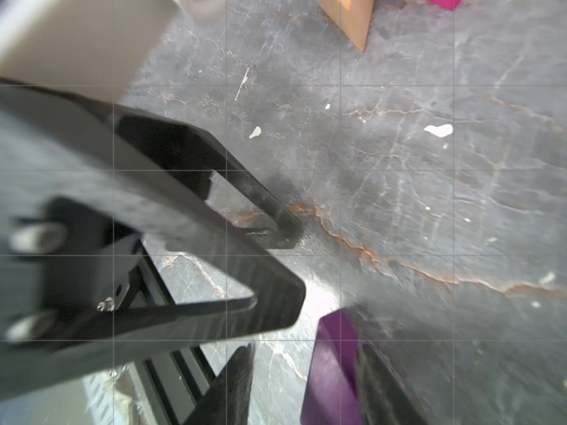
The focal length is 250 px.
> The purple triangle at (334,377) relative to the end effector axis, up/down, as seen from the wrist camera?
0.3 inches down
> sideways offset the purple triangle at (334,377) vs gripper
0.4 inches right
